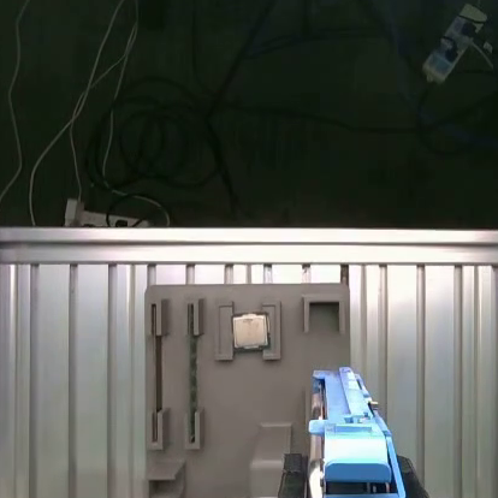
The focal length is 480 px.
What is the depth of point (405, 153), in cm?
133.5
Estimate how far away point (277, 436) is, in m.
0.439
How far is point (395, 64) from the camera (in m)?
1.326
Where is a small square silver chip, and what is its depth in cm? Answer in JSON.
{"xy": [249, 326], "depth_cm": 46.9}
